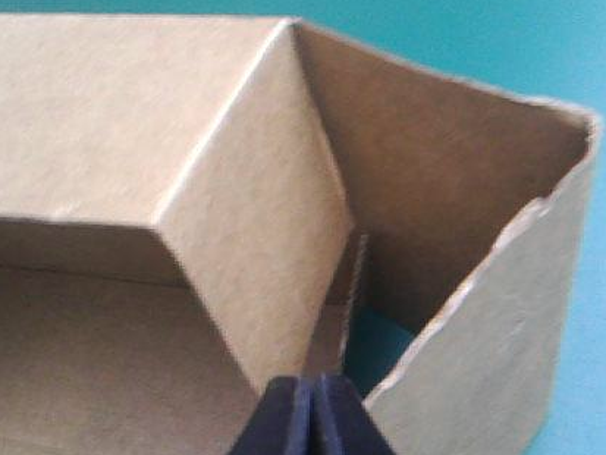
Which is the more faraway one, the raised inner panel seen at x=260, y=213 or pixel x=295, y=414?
raised inner panel seen at x=260, y=213
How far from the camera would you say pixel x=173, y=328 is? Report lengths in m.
0.386
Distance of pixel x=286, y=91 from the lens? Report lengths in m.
0.233
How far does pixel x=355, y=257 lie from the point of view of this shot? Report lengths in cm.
32.6
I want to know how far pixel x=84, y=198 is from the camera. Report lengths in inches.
7.9
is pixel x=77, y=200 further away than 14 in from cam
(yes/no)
No
